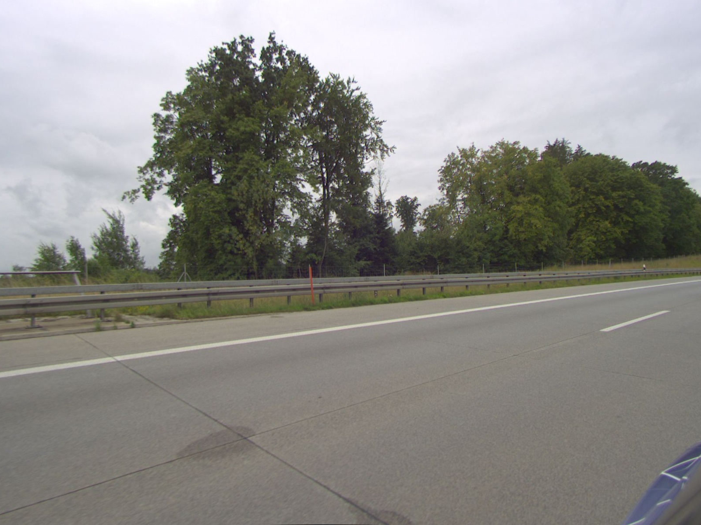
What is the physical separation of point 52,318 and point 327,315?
21.3ft

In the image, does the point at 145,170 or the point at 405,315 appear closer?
the point at 405,315

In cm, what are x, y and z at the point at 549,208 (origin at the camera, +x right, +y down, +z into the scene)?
(2658, -693, 5984)

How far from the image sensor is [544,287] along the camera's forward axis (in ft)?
77.2

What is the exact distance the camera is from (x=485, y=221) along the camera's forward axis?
188 ft

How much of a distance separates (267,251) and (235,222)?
350 cm

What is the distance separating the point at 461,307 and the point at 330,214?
32.7 metres

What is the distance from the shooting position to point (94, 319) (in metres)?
9.67

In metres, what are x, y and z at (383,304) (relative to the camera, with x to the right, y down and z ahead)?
(1.05, 1.32, 14.35)

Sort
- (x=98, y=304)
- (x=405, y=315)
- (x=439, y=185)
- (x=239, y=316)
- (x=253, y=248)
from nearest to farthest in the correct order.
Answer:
(x=98, y=304) → (x=239, y=316) → (x=405, y=315) → (x=253, y=248) → (x=439, y=185)

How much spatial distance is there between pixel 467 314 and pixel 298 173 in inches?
999

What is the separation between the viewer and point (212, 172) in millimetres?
39564

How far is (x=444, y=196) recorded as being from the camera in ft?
224

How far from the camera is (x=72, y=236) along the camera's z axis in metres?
33.7

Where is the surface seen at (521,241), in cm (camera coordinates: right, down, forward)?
(2290, -272, 6000)

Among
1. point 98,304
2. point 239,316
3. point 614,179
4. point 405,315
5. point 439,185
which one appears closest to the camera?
point 98,304

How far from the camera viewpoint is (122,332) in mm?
8386

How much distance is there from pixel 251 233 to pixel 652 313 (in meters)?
24.7

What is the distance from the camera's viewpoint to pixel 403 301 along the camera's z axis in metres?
15.3

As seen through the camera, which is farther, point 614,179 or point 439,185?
point 614,179

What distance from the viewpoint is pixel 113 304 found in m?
9.57

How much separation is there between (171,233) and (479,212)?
3901cm

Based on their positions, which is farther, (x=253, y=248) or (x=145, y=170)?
(x=145, y=170)
